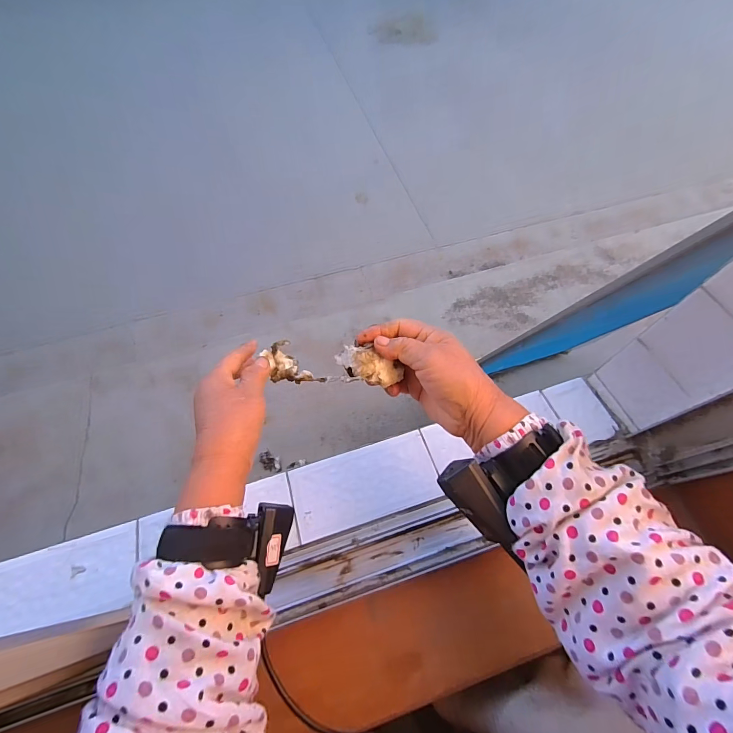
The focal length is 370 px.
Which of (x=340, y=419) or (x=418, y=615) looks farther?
(x=340, y=419)

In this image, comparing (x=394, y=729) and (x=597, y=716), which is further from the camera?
(x=394, y=729)

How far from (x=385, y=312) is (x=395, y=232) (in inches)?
32.85

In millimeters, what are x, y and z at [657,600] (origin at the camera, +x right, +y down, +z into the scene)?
(181, 146, 232)

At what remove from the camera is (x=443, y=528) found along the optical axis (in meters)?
0.466

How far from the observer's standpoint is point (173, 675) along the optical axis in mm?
225

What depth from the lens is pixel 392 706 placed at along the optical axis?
38.9 cm

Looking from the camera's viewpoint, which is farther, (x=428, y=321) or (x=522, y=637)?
(x=428, y=321)

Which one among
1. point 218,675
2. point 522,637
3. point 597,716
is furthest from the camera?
point 522,637

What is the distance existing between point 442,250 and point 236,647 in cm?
202.9

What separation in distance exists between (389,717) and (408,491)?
0.231m

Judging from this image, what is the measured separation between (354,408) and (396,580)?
1.007 meters

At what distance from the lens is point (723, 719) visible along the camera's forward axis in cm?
19.0

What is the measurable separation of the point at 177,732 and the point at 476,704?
383 mm

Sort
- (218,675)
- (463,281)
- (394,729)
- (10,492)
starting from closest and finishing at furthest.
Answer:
(218,675) < (394,729) < (10,492) < (463,281)

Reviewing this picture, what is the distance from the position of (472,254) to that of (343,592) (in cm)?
202.4

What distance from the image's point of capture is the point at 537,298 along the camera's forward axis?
1825 millimetres

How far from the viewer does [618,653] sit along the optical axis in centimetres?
24.1

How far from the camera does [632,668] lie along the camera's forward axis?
0.238 meters

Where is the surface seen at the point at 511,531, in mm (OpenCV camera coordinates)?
(112, 128, 288)

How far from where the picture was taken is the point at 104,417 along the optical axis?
1425mm

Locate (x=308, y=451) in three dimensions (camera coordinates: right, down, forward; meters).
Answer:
(-0.208, 0.304, 1.336)

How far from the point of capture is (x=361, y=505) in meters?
0.502
